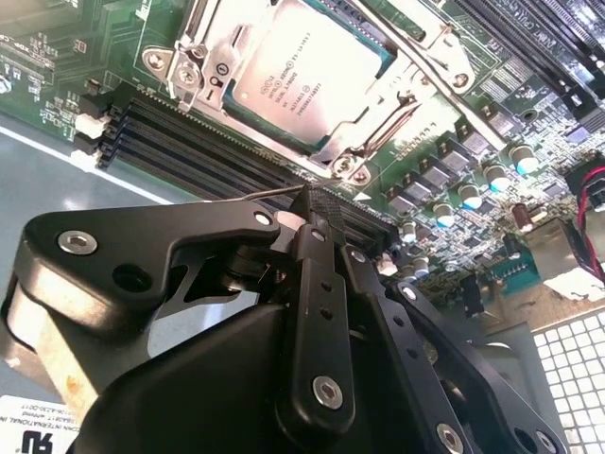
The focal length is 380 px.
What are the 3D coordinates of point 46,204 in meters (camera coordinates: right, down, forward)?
(-0.105, -0.009, 0.153)

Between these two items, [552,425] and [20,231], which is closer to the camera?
[20,231]

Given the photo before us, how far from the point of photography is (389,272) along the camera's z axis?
0.191 metres

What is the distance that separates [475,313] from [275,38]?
0.171 m

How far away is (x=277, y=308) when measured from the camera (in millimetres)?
87

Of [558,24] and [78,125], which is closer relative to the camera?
[558,24]

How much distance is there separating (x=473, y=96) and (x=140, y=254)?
0.123m

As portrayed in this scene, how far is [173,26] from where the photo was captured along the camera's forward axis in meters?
0.126

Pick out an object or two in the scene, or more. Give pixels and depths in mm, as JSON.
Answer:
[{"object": "cpu cover", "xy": [210, 59], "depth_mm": 126}, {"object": "thin metal rod", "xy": [261, 194], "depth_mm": 176}]

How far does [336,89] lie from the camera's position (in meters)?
0.129

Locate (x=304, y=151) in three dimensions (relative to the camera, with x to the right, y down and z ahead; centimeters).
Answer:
(0.1, -3.1, 15.4)

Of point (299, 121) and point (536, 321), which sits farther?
point (536, 321)

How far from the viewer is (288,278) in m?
0.102

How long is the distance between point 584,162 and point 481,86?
60 mm

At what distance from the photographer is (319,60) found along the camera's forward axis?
0.400ft

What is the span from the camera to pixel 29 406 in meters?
0.118

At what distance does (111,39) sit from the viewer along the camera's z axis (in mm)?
131

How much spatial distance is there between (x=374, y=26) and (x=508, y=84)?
0.173ft
